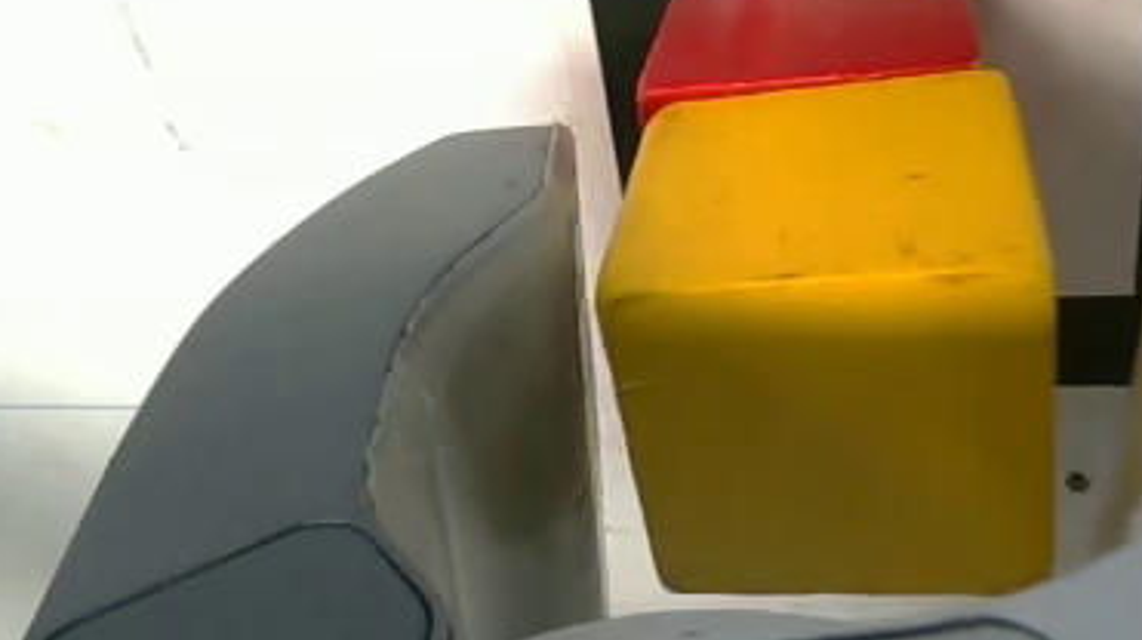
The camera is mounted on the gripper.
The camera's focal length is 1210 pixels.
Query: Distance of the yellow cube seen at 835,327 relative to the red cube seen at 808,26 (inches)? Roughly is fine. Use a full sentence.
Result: The actual distance between the red cube seen at 808,26 and the yellow cube seen at 835,327 is close to 2 inches.
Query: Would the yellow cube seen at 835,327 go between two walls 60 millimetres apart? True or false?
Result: True
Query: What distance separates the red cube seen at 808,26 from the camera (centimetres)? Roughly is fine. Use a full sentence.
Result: The estimated depth of the red cube seen at 808,26 from the camera is 15 centimetres.
